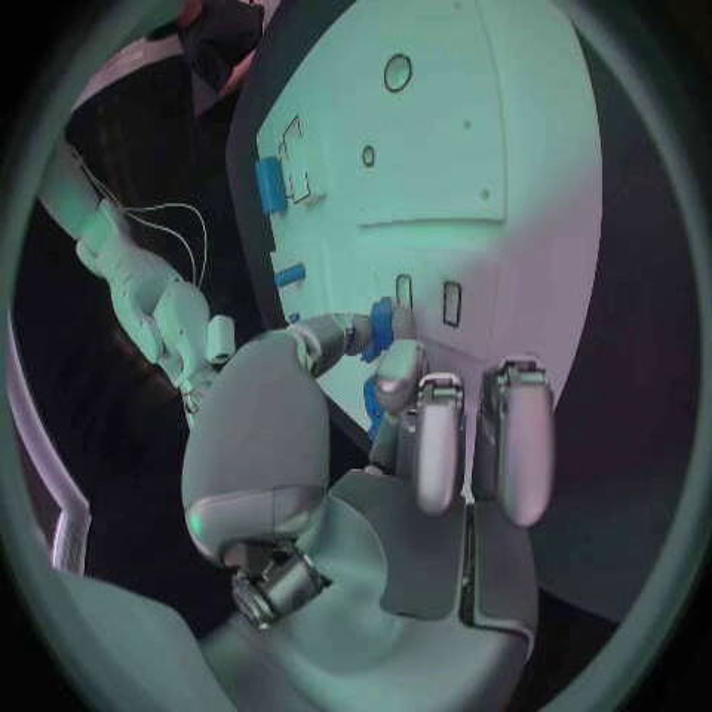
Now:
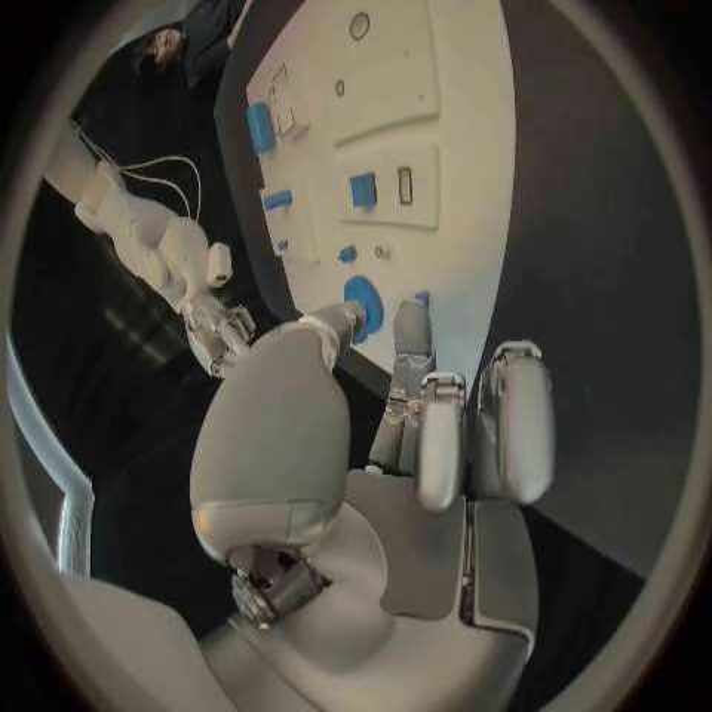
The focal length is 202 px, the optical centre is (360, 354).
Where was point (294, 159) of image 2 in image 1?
[308, 231]
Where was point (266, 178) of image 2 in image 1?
[277, 242]
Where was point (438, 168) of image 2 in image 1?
[497, 290]
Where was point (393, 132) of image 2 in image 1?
[440, 230]
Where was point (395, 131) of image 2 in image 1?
[442, 228]
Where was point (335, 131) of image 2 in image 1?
[361, 211]
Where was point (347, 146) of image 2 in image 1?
[376, 233]
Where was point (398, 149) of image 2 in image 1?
[445, 253]
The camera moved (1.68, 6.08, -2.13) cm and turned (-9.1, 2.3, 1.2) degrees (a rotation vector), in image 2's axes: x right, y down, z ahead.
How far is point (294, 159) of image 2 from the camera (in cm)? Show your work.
Same point in image 1: (308, 231)
Lens distortion: too large to triangulate
Depth by eye ≈ 20.7 cm
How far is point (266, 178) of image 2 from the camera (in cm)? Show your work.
Same point in image 1: (277, 242)
Lens distortion: too large to triangulate
Depth by eye ≈ 27.3 cm
